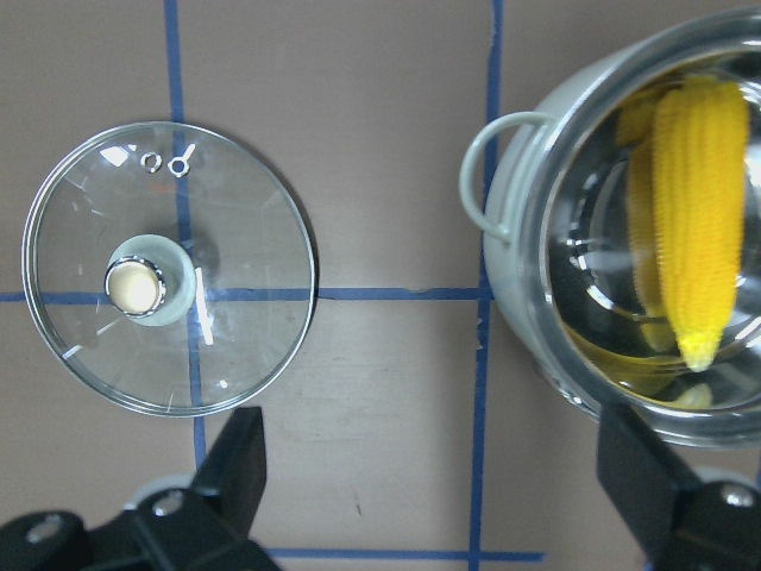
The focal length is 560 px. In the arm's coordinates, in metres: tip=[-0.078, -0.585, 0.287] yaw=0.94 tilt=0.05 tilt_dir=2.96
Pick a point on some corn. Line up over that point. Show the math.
Corn: pixel (702, 121)
Spot straight below the gripper: (421, 274)
Gap right in the picture: about 0.164 m
Gap up in the picture: about 0.103 m
Picture right, in the arm's axes = (cos(yaw), sin(yaw)) = (cos(0.94), sin(0.94)) = (0.590, 0.808)
Picture up, in the arm's axes = (-sin(yaw), cos(yaw)) = (-0.808, 0.590)
Move = gap right * picture right + gap up * picture up = 0.164 * (0.590, 0.808) + 0.103 * (-0.808, 0.590) = (0.014, 0.193) m
New position = tip + move = (-0.078, -0.585) + (0.014, 0.193) = (-0.064, -0.392) m
Length of the move = sqrt(0.014^2 + 0.193^2) = 0.194 m
Lined up before the move (within 0.02 m)? 0.194 >= 0.02, so no
